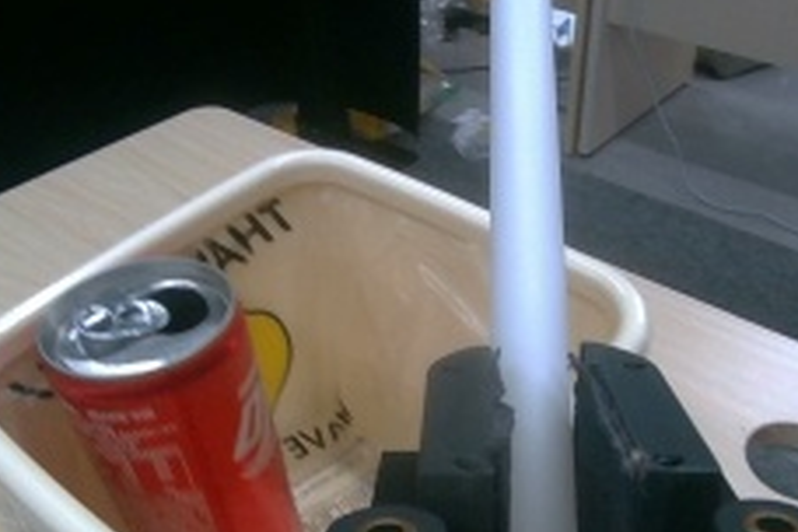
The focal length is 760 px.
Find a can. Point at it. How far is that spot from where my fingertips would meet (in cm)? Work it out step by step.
Where the fingertips would meet: at (523, 411), depth ≈ 11.2 cm
Can: at (141, 334), depth ≈ 21.1 cm
Forward = object depth - fingertip depth = 21.1 - 11.2 = 9.9 cm
Right of the fingertips ≈ -9.8 cm
Down from the fingertips ≈ -1.4 cm
Straight-line distance = sqrt(forward^2 + right^2 + down^2) = sqrt(9.9^2 + (-9.8)^2 + (-1.4)^2) = 14.0 cm
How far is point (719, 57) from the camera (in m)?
2.167
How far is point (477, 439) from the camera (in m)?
0.083
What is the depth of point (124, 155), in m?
0.583
